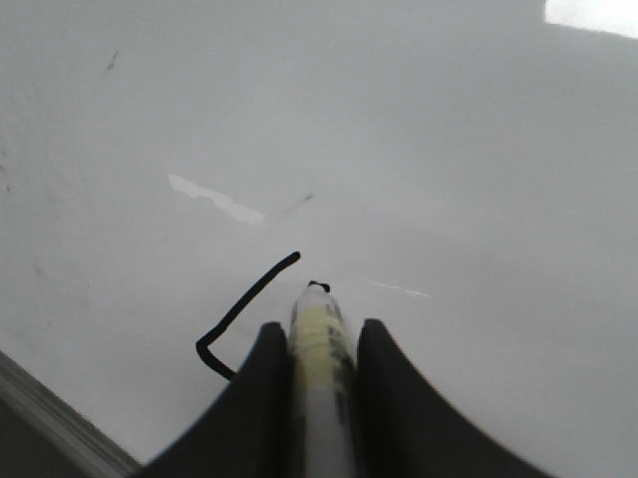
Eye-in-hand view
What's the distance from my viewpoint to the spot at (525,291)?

151 mm.

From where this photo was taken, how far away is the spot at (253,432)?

72 mm.

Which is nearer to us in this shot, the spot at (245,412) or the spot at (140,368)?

The spot at (245,412).

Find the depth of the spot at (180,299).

198 mm.

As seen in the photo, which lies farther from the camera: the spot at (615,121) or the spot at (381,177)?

The spot at (381,177).

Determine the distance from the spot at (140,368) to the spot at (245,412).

146 mm.

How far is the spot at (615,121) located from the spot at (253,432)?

133 mm.

